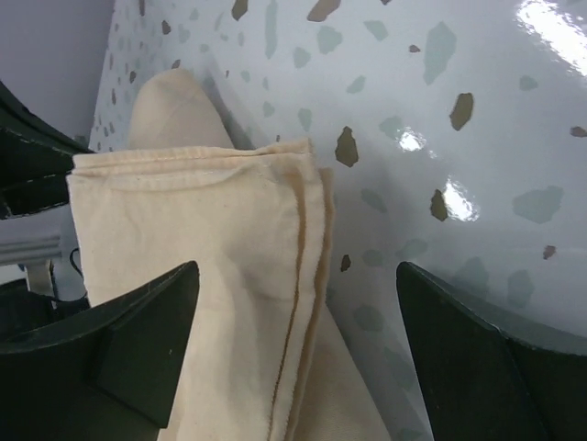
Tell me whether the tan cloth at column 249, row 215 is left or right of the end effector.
left

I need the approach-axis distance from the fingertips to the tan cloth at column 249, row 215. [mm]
18 millimetres

